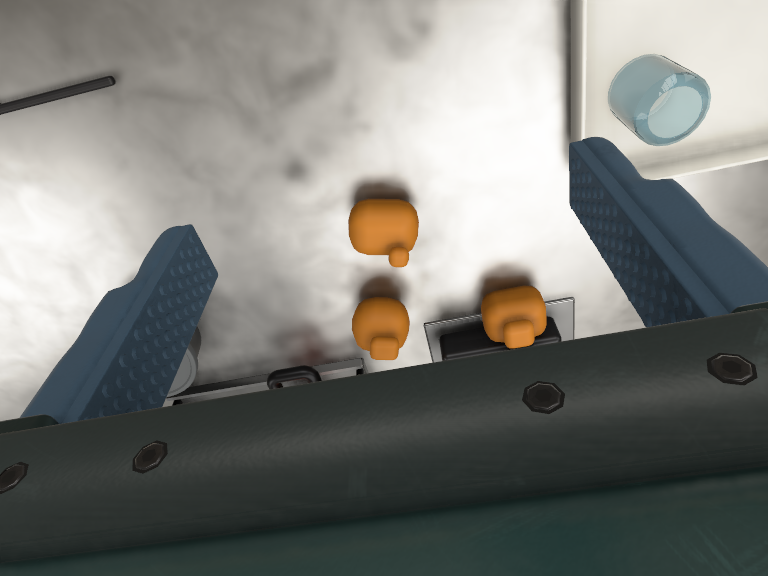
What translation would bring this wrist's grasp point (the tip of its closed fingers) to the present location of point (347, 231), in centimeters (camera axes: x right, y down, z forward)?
(-3.7, -3.8, 38.4)

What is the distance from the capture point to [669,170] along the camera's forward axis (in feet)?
1.541

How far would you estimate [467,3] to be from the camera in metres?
0.406

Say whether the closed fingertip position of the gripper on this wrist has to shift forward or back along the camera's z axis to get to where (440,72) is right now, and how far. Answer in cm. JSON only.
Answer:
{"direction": "forward", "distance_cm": 28.7}

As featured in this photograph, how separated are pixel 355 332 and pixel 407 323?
59mm

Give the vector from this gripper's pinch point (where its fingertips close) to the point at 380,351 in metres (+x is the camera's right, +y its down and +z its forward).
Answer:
(-0.002, 0.091, 0.395)

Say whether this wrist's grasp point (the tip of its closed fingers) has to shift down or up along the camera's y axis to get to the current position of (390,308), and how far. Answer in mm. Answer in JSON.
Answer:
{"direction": "down", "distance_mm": 45}

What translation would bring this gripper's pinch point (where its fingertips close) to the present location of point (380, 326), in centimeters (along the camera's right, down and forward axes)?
(-0.2, 6.4, 39.7)

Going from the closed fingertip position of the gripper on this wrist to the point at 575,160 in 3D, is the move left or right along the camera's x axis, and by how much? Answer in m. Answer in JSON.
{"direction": "right", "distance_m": 0.052}

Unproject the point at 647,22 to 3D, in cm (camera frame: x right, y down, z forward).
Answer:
(21.5, -21.7, 41.1)

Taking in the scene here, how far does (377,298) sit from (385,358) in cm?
6.8

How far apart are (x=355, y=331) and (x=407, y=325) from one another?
5.9 cm

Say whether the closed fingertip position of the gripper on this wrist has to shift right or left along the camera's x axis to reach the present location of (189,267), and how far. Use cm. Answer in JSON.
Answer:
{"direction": "left", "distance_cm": 5.4}

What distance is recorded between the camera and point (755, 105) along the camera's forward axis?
0.454 metres

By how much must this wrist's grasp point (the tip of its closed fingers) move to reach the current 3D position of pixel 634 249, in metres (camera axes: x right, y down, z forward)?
(0.053, 0.014, -0.048)

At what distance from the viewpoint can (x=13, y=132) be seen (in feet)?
1.528

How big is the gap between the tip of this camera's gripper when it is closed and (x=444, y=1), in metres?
0.332

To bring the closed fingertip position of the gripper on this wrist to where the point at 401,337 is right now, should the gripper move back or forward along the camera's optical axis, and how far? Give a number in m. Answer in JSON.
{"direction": "forward", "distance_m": 0.412}

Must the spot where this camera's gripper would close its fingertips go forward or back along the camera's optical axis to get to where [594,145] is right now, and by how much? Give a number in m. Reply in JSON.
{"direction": "back", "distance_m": 0.020}

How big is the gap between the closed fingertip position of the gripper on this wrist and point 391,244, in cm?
34.2
